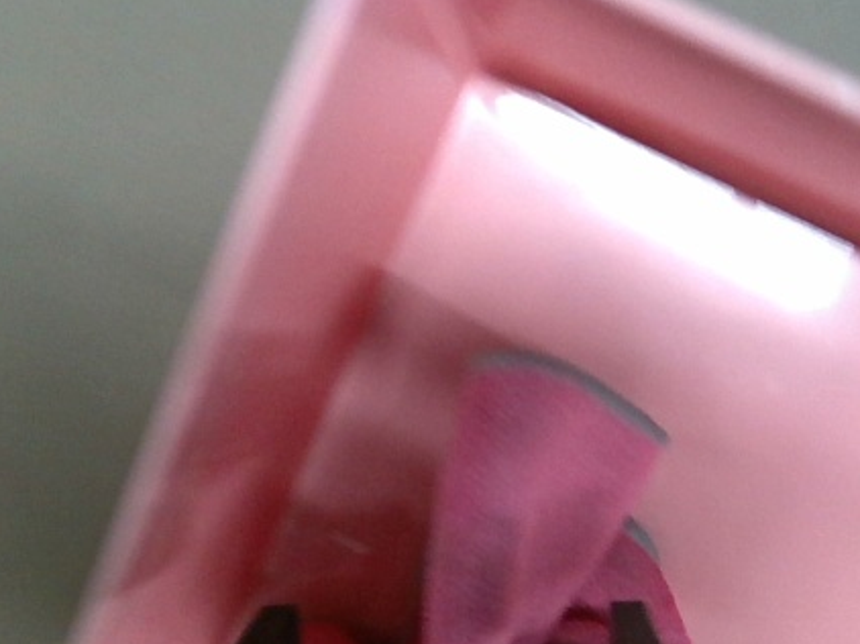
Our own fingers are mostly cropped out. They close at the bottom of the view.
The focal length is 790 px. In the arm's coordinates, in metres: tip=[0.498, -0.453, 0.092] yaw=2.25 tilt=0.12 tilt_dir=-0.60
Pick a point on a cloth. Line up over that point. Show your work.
Cloth: at (524, 567)
Going straight down, the gripper lands at: (465, 606)
Gap right in the image ~ 0.013 m
Gap up in the image ~ 0.005 m
Image right, in the arm's axes = (cos(yaw), sin(yaw)) = (cos(2.25), sin(2.25)) = (-0.628, 0.778)
Image up, in the arm's axes = (-sin(yaw), cos(yaw)) = (-0.778, -0.628)
Move = gap right * image right + gap up * image up = 0.013 * (-0.628, 0.778) + 0.005 * (-0.778, -0.628) = (-0.012, 0.007) m
Goal = tip + move = (0.498, -0.453) + (-0.012, 0.007) = (0.486, -0.446) m
Length of the move = sqrt((-0.012)**2 + 0.007**2) = 0.014 m
Lined up already (within 0.02 m)? 0.014 < 0.02, so yes
